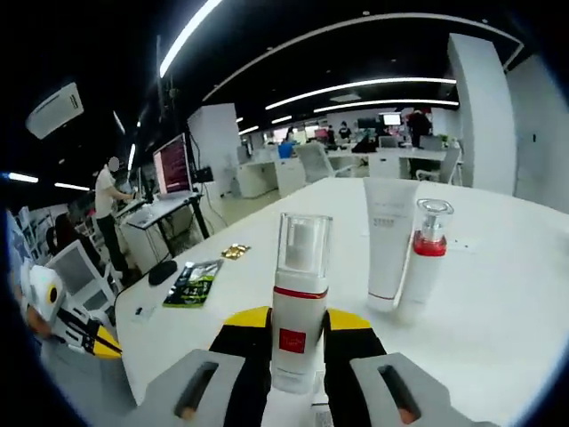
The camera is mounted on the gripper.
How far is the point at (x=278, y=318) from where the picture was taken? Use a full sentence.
The estimated depth of the point at (x=278, y=318) from the camera is 3.6 inches.

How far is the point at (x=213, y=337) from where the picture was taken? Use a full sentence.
The estimated depth of the point at (x=213, y=337) from the camera is 9.0 inches.

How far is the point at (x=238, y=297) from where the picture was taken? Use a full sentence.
The estimated depth of the point at (x=238, y=297) from the camera is 12.2 inches.

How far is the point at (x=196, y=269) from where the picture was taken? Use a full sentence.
The estimated depth of the point at (x=196, y=269) from the camera is 16.0 inches.

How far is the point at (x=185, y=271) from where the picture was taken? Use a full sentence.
The estimated depth of the point at (x=185, y=271) from the camera is 15.6 inches.

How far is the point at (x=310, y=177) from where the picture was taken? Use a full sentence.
The estimated depth of the point at (x=310, y=177) from the camera is 81.2 inches.

